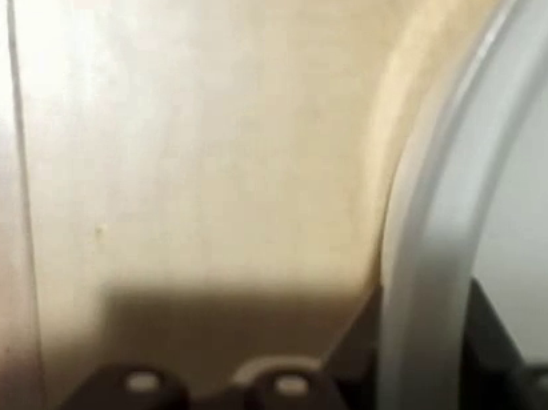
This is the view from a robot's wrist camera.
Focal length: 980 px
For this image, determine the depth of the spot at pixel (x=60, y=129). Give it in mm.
221 millimeters
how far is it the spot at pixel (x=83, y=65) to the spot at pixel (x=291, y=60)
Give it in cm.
4.8 centimeters
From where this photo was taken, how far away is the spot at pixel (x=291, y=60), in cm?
22.8 centimeters
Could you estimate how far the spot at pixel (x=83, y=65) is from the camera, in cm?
22.2 centimeters
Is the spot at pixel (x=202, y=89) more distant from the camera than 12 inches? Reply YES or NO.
NO
